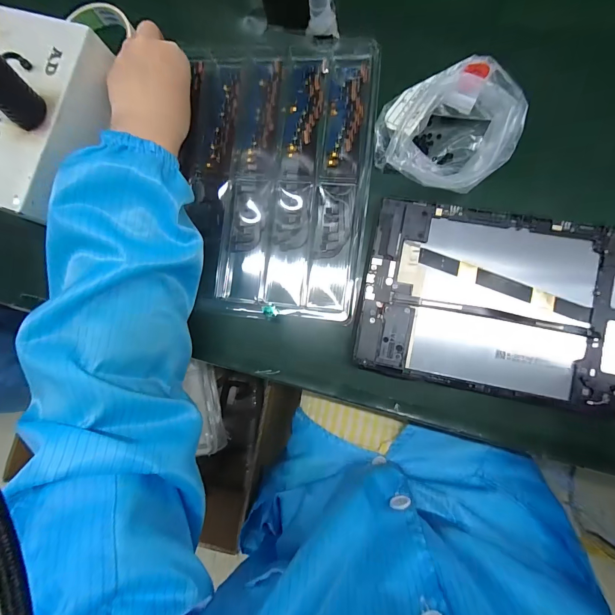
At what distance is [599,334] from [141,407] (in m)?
0.356

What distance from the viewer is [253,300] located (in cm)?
32.8

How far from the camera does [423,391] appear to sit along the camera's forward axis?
0.312m

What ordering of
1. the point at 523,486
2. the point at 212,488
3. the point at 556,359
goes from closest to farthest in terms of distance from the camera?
1. the point at 556,359
2. the point at 523,486
3. the point at 212,488

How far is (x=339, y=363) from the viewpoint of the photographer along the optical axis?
31.8 cm

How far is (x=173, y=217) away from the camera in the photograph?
25.7cm

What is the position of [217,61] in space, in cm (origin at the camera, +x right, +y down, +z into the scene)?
(-9.5, -25.9, 35.3)

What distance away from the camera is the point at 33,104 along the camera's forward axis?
0.824 ft

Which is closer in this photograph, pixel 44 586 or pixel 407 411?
pixel 44 586

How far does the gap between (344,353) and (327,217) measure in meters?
0.133

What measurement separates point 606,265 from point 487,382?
135 mm

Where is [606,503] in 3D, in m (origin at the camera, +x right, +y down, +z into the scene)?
(0.774, 0.507, 0.866)

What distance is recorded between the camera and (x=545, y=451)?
29.4 cm

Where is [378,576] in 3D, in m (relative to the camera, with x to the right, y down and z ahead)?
(0.051, 0.193, 0.240)

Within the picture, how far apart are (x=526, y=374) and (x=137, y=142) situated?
35.8cm

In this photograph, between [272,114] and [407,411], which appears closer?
[407,411]

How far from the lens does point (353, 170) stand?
1.071 feet

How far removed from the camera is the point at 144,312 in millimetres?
251

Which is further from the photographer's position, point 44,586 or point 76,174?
point 76,174

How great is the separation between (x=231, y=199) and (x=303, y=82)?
13.9cm

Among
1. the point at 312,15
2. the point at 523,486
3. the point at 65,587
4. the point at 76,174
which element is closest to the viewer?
the point at 65,587

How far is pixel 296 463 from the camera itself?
45.9 centimetres

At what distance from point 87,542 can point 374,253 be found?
10.81 inches
